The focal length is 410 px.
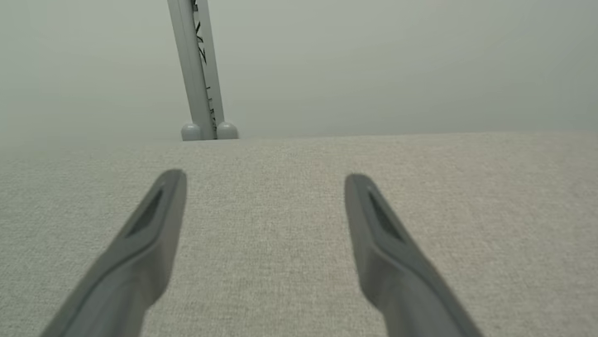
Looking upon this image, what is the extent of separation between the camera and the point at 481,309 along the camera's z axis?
24.2 cm

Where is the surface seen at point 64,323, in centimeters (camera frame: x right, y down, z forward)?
(-3.7, 2.4, 6.2)

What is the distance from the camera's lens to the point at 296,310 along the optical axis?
0.241 m

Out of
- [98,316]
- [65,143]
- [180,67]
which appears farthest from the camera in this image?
[65,143]

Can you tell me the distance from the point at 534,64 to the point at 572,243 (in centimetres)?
48.3

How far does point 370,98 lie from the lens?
720mm

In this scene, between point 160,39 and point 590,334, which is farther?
point 160,39

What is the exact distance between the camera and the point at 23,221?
0.324 meters

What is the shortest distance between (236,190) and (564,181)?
27.6cm

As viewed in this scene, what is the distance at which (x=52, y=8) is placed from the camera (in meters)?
0.658

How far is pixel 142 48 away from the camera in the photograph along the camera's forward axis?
69.0 centimetres

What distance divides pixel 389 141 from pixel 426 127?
0.337m

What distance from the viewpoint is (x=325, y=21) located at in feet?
2.137

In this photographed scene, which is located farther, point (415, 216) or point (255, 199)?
point (255, 199)

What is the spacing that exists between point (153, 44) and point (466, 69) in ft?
1.740

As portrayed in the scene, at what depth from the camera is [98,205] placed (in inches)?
13.38

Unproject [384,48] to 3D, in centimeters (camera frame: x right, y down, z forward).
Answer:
(13.8, -19.7, 66.9)

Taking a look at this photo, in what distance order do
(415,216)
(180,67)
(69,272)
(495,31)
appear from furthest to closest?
(180,67)
(495,31)
(415,216)
(69,272)

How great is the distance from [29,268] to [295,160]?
240 millimetres

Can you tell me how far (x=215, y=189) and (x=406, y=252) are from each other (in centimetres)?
28.7

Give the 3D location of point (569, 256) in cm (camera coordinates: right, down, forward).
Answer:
(17.7, 5.7, 27.5)

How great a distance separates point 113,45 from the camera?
2.263ft

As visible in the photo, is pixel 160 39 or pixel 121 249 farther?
pixel 160 39
